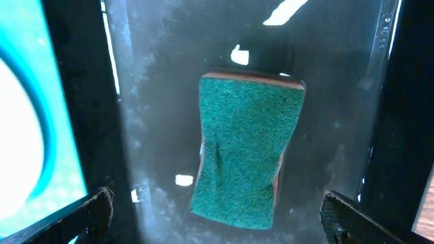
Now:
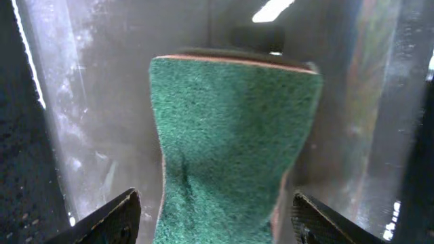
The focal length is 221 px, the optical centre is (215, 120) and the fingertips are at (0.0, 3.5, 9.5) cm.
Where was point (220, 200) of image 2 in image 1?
[239, 166]
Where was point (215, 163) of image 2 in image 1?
[237, 143]
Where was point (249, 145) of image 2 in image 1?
[259, 132]
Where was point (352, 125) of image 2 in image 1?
[333, 121]
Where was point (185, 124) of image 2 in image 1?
[219, 118]
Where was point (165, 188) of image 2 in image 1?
[204, 159]
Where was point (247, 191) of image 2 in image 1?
[257, 161]
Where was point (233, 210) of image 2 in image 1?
[248, 173]
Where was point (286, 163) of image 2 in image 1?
[282, 143]
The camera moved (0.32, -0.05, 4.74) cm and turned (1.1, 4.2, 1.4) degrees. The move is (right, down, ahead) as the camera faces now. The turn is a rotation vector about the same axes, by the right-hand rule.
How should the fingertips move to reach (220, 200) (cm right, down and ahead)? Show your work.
Match in image 1: (239, 166)
Lens distortion: small
Without the rotation = (239, 166) rotated by (-1.1, -4.2, -1.4) degrees = (224, 170)
Disparity in y = 170 - 200 = -30 px
Pixels from centre = 170 - 120 = 50 px
Depth = (focal length * move down - pixels from centre * move ahead) / disparity = (221 * (-0.05) - 50 * 4.74) / (-30) = (-11.05 - 237) / (-30) = -248.05 / (-30) = 8.3 cm
Right of the camera = (x - centre x) * depth / focal length = (220 - 215) * 8.3 / 221 = 0.2 cm
Down from the camera = (y - centre y) * depth / focal length = (200 - 120) * 8.3 / 221 = 3.0 cm
From the fingertips = (right, down, depth) - fingertips = (0.2, 3.0, 8.3) - (0.0, 3.5, 9.5) = (0.2, -0.5, -1.2) cm
Would the fingertips close on that exact spot? yes
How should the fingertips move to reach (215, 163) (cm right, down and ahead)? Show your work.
Match in image 1: (237, 143)
Lens distortion: small, but the shift is too small to rely on once the turn is undone
Depth ≈ 7.8 cm
Right of the camera = (x - centre x) * depth / focal length = (215 - 215) * 7.8 / 221 = 0.0 cm
Down from the camera = (y - centre y) * depth / focal length = (163 - 120) * 7.8 / 221 = 1.5 cm
From the fingertips = (right, down, depth) - fingertips = (0.0, 1.5, 7.8) - (0.0, 3.5, 9.5) = (0.0, -2.0, -1.7) cm
Would the fingertips close on that exact spot? no
